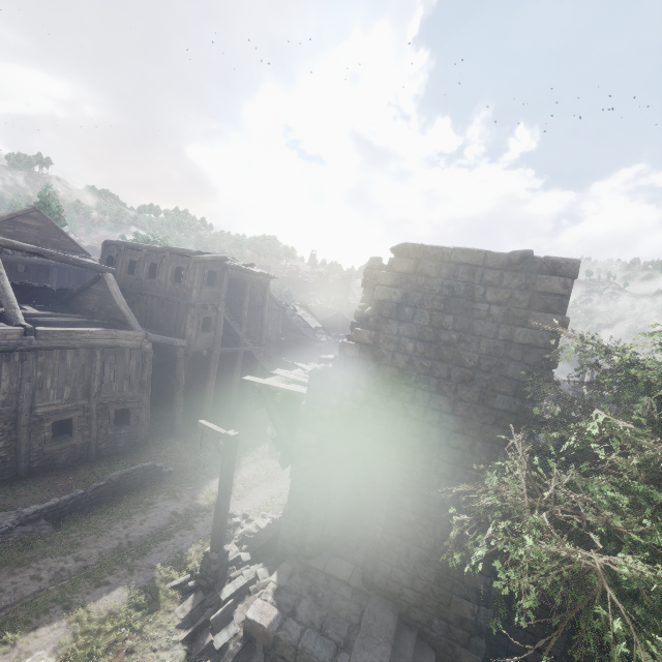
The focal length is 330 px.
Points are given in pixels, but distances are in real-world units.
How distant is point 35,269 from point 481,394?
111ft

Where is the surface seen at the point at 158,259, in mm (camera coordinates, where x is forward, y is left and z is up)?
(20281, 10553, 4405)

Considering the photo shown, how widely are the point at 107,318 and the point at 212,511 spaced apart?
1180 centimetres

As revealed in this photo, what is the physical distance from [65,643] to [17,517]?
507cm

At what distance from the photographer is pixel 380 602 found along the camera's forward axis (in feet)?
29.8

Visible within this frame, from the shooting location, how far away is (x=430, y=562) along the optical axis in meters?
8.75

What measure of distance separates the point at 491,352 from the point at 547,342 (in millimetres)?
1175

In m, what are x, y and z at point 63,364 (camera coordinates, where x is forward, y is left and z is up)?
(13.56, 10.96, -1.38)

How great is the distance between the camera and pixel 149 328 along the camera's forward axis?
806 inches

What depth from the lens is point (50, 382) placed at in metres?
13.2

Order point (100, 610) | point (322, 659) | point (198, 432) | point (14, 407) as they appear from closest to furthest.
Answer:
1. point (322, 659)
2. point (100, 610)
3. point (14, 407)
4. point (198, 432)

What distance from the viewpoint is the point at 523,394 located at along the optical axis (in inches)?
309

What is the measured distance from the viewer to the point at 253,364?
27.2 metres

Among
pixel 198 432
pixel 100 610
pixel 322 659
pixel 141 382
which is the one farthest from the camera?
pixel 198 432

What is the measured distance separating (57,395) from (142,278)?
9.49 meters

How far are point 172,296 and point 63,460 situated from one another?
9.65m

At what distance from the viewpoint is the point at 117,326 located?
17109 millimetres

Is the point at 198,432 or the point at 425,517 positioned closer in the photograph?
the point at 425,517

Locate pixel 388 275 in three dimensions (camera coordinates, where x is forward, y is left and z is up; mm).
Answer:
(8844, -1534, 1479)

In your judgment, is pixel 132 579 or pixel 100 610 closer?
pixel 100 610

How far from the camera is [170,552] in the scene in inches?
416

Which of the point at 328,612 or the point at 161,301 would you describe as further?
the point at 161,301

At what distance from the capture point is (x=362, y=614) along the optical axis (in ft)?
28.6
